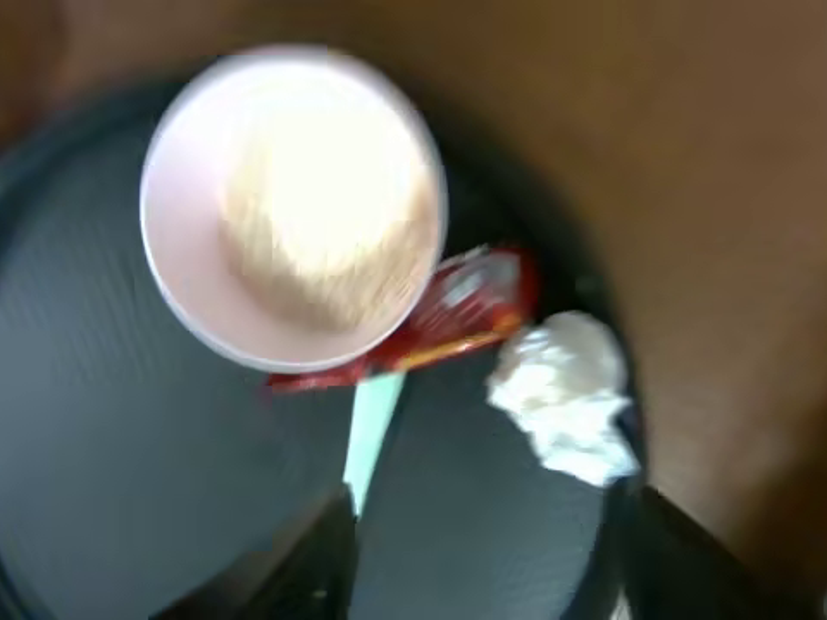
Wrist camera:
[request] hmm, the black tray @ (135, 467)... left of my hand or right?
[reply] Left
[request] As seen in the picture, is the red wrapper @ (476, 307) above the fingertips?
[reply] Yes
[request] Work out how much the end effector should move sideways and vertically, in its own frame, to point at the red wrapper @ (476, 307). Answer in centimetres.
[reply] 0.5 cm to the left, then 2.2 cm down
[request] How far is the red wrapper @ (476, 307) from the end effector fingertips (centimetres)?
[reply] 13.4 cm
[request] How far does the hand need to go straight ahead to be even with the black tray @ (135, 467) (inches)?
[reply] 5.9 in
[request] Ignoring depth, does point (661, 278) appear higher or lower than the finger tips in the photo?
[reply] Higher
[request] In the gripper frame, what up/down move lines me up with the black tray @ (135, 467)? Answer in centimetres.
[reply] 12.1 cm down
